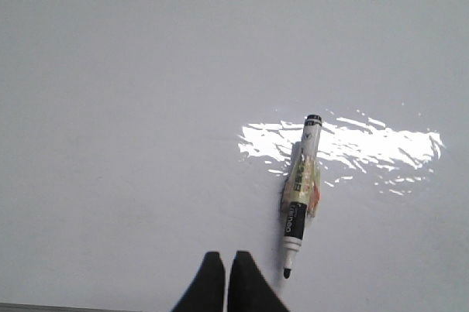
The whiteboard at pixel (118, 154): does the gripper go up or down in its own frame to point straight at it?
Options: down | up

down

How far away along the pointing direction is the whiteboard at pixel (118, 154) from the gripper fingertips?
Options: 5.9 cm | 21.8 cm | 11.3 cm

21.8 cm

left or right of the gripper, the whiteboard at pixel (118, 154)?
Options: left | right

left

